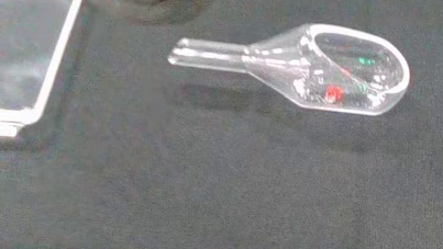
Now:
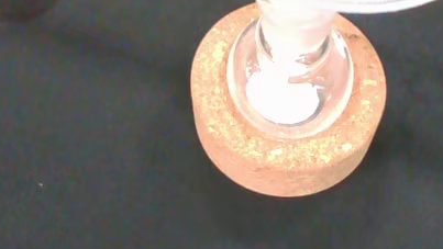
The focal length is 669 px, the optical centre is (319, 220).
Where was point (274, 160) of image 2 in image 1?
out of view
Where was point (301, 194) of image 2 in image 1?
out of view
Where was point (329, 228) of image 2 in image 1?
out of view
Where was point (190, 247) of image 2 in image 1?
out of view
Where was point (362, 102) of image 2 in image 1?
out of view
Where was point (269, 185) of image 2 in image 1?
out of view
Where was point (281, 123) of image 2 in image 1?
out of view
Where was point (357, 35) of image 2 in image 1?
out of view
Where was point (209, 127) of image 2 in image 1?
out of view
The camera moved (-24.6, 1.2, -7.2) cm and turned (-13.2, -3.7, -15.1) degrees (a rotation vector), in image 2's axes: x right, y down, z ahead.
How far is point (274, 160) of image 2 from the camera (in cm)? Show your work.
In image 1: out of view, so can't triangulate
Depth: about 25.3 cm
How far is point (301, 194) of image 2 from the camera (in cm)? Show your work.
In image 1: out of view, so can't triangulate
Depth: about 27.8 cm
